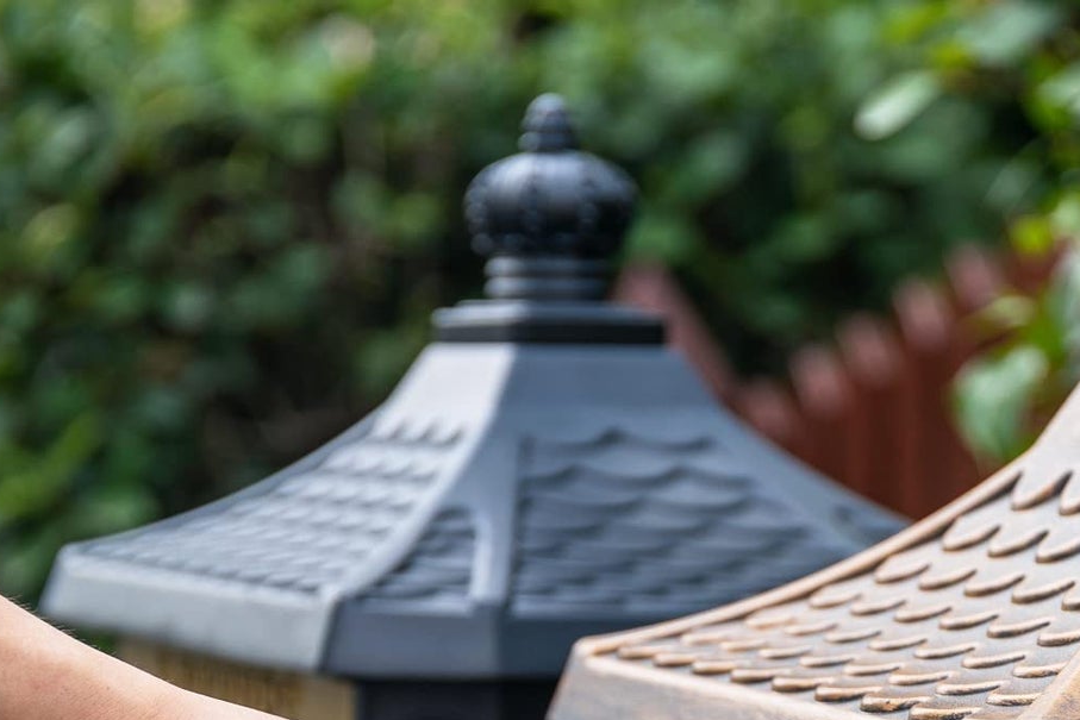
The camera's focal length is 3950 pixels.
Please report the distance between the lens and the mailbox body at (x=459, y=706). (Unit: cm) Number only.
144
Estimate the camera's range to the mailbox roof at (x=485, y=483). (Unit: cm) Number only.
149
I want to know how far the mailbox body at (x=459, y=706) is from the mailbox roof at (x=485, y=483). (Unit: cm) Number only.
10
